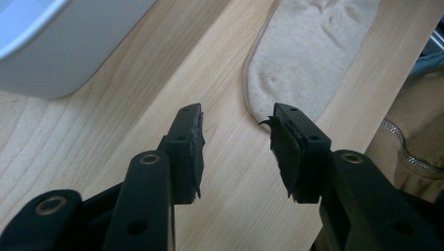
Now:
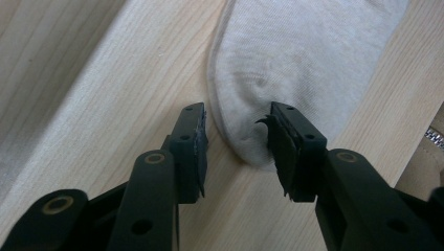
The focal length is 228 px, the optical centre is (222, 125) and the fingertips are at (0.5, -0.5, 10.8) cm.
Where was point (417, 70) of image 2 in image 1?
[376, 76]
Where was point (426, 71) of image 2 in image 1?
[382, 78]
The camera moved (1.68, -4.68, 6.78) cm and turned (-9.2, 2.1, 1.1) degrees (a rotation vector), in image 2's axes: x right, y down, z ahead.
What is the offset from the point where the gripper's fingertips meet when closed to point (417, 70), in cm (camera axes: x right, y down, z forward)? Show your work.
In image 1: (376, 76)
Lens distortion: small
With the camera's turn undone = (376, 76) rotated by (9.2, -2.1, -1.1) degrees = (370, 35)
Disparity in x = 370 − 417 = -47 px
Pixels from centre = 370 − 222 = 148 px
Depth = (focal length × move right − pixels from centre × move ahead) ÷ disparity = (228 × 1.68 − 148 × 6.78) ÷ (-47) = (383.04 − 1003.44) ÷ (-47) = -620.4 ÷ (-47) = 13.2 cm
Right of the camera = (x − centre x) × depth ÷ focal length = (417 − 222) × 13.2 ÷ 228 = 11.3 cm
Down from the camera = (y − centre y) × depth ÷ focal length = (70 − 125) × 13.2 ÷ 228 = -3.2 cm
From the fingertips = (right, down, depth) − fingertips = (11.3, -3.2, 13.2) − (0.5, -0.5, 10.8) = (10.8, -2.7, 2.4) cm
If I closed now, would that point be between the fingertips? no
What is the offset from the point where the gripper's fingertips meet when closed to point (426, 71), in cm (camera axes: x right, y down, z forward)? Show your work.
In image 1: (382, 78)
Lens distortion: small
With the camera's turn undone = (382, 78) rotated by (9.2, -2.1, -1.1) degrees = (376, 37)
Disparity in x = 376 − 426 = -50 px
Pixels from centre = 376 − 222 = 154 px
Depth = (focal length × move right − pixels from centre × move ahead) ÷ disparity = (228 × 1.68 − 154 × 6.78) ÷ (-50) = (383.04 − 1044.12) ÷ (-50) = -661.08 ÷ (-50) = 13.2 cm
Right of the camera ≈ 12.0 cm
Down from the camera ≈ -3.1 cm
From the fingertips = (right, down, depth) − fingertips = (12.0, -3.1, 13.2) − (0.5, -0.5, 10.8) = (11.5, -2.6, 2.4) cm
If I closed now, would that point be between the fingertips? no
